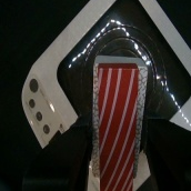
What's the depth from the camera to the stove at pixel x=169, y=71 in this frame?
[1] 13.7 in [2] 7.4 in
[2]
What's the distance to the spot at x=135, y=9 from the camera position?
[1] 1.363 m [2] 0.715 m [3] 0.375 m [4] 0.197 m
[4]
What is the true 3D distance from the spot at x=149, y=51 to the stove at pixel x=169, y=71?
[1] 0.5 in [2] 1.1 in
[2]
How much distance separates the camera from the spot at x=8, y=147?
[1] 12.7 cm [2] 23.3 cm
[2]
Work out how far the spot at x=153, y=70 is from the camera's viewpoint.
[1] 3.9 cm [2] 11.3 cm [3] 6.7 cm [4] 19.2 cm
[4]
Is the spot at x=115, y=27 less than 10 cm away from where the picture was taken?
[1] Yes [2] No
[2]
